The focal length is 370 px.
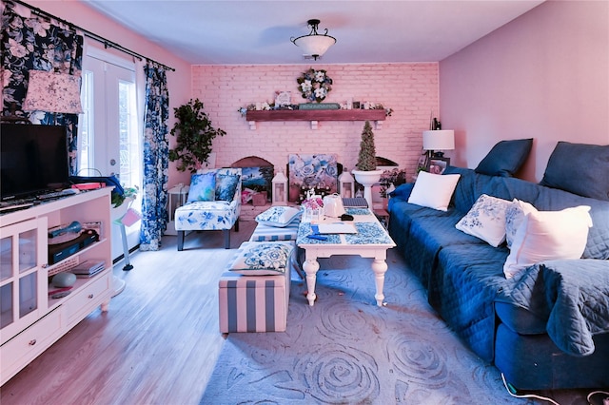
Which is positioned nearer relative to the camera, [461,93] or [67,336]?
[67,336]

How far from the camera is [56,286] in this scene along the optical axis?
7.51 feet

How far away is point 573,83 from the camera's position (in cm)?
283

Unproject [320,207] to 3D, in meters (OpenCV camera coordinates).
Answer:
(0.14, 0.05, 3.26)

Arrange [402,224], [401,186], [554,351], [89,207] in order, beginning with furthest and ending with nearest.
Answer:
[401,186], [402,224], [89,207], [554,351]

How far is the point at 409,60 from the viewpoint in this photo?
17.7 ft

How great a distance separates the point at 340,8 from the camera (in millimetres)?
3234

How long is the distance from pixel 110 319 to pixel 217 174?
2.58m

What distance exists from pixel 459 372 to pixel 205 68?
17.1 feet

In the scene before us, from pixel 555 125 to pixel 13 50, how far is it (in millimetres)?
3981

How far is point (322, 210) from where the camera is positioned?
10.9 ft

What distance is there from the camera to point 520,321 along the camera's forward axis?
1711 millimetres

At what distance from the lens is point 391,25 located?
372 cm

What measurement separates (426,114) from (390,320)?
399 centimetres

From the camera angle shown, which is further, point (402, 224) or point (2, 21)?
point (402, 224)

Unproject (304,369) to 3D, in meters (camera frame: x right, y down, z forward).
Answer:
(0.00, 0.89, 1.97)

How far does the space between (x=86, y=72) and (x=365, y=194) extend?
356 centimetres

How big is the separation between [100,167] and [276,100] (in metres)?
2.88

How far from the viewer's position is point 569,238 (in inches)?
77.9

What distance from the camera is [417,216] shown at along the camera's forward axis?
12.1 feet

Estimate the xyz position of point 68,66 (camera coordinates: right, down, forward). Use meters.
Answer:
(-1.77, -1.02, 2.78)

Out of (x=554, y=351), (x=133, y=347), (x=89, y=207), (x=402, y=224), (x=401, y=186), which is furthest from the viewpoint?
(x=401, y=186)

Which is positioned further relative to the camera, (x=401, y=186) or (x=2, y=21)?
(x=401, y=186)
